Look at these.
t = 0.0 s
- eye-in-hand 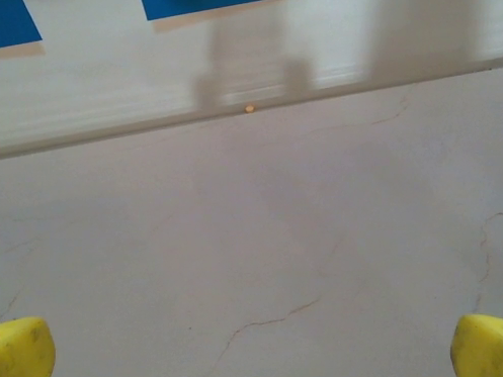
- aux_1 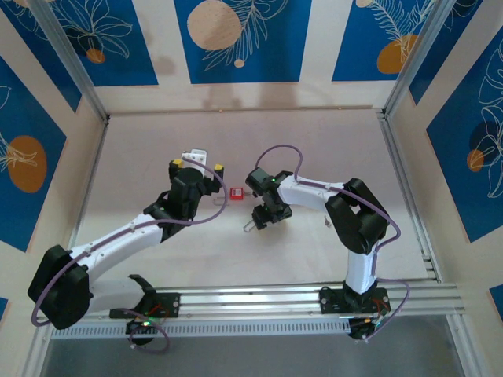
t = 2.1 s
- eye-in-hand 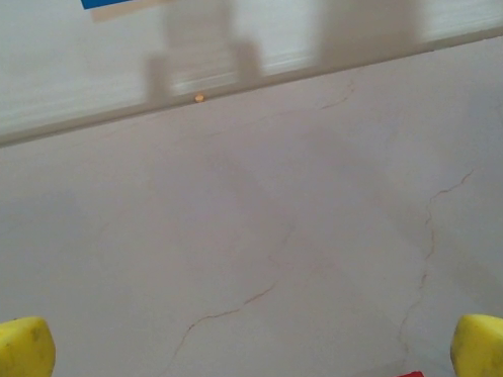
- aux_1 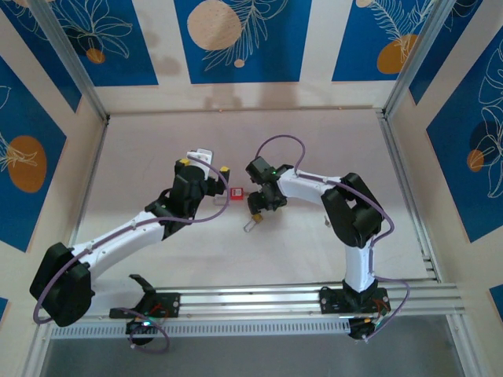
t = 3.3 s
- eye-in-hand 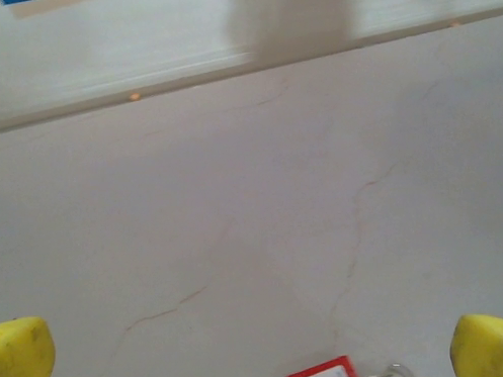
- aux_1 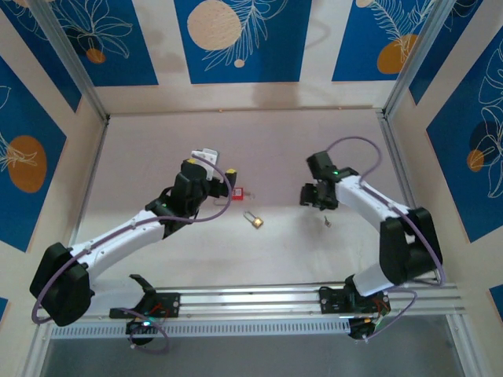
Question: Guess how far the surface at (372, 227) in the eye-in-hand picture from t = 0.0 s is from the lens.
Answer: 37 centimeters

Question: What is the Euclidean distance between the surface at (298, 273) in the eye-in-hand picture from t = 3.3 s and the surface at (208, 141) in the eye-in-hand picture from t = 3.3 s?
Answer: 19 centimeters

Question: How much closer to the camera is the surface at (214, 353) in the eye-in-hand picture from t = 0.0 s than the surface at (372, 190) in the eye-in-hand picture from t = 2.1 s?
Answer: 8 centimeters

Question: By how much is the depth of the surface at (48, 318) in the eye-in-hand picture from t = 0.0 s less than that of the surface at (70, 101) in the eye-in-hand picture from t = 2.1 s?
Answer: 16 centimeters

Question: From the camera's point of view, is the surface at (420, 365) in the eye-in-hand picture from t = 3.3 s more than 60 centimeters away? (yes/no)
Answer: no

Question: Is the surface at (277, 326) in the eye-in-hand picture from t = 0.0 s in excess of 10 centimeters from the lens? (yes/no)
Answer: yes

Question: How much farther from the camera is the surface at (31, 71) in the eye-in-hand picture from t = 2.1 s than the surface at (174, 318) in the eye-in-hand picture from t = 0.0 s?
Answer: 13 centimeters

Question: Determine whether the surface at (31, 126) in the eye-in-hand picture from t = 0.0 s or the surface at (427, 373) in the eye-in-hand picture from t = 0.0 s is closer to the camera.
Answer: the surface at (427, 373) in the eye-in-hand picture from t = 0.0 s

